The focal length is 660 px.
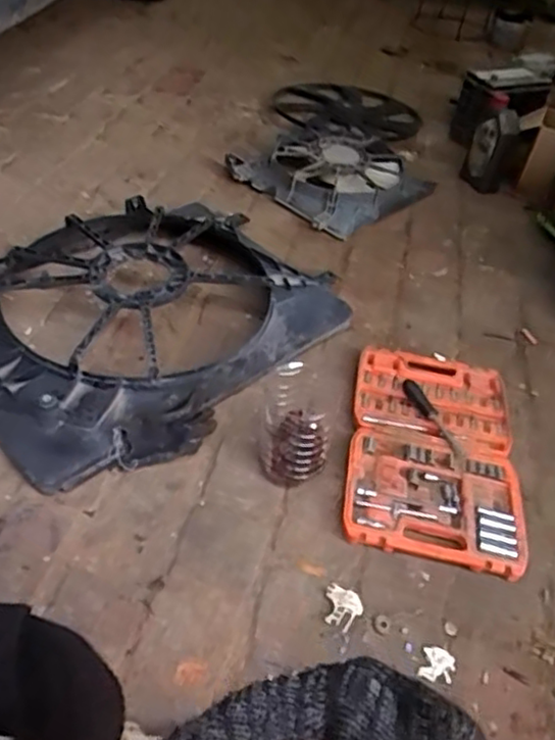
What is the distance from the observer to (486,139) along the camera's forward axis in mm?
1596

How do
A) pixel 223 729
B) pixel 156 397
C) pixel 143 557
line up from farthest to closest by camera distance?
pixel 156 397 > pixel 143 557 > pixel 223 729

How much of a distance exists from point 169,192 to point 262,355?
642mm

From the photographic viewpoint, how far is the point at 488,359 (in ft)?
3.944

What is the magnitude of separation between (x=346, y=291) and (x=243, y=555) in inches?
23.49

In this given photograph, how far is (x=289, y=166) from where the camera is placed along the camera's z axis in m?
1.565

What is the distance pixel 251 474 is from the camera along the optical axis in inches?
38.64

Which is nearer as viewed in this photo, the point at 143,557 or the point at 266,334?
the point at 143,557

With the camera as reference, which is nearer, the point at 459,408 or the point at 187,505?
the point at 187,505

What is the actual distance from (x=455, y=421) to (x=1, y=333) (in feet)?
2.389

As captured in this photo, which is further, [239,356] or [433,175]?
[433,175]

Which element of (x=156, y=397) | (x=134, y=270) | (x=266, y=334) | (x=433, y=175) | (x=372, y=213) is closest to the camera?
(x=156, y=397)

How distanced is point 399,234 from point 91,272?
71.7cm

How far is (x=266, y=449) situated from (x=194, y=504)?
0.411 feet

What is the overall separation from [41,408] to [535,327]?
91.7cm

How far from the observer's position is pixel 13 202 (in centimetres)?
139.3

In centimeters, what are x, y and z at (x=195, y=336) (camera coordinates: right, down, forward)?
(-14.9, -6.2, 118.7)

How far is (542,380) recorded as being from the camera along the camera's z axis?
118.5 centimetres

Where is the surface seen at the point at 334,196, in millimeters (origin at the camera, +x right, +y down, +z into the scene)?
(130, -398, 1481)

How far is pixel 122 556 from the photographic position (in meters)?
0.875

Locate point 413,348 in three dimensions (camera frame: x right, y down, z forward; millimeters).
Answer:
(251, -41, 1214)

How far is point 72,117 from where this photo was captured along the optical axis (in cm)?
177.9

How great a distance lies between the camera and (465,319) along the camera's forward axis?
4.252ft
